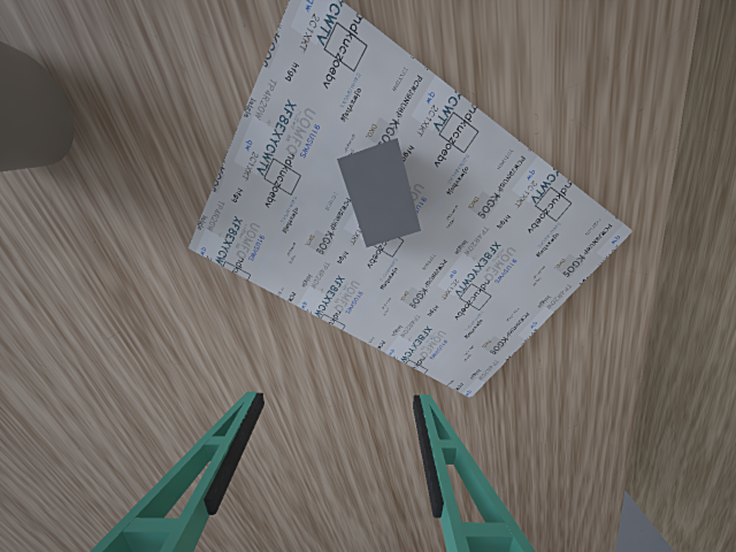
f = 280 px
- tool-frame planar end effector move to the book: 6.6 cm right, 7.2 cm up
- gripper advance to level with the block: 5.6 cm
- nearest to tool tip (the spot at pixel (627, 147) vs the spot at pixel (406, 78)): The spot at pixel (406, 78)
